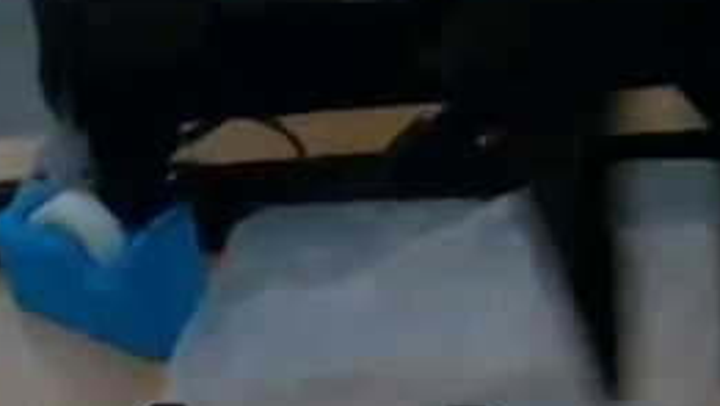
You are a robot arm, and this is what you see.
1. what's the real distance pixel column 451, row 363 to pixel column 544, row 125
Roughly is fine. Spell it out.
Twenty-five centimetres
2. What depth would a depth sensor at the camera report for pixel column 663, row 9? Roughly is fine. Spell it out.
Sixteen centimetres
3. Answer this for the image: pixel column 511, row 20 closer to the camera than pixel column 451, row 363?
Yes
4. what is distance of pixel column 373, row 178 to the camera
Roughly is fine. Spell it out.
Fifty-one centimetres
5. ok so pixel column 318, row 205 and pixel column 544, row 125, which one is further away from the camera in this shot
Pixel column 318, row 205
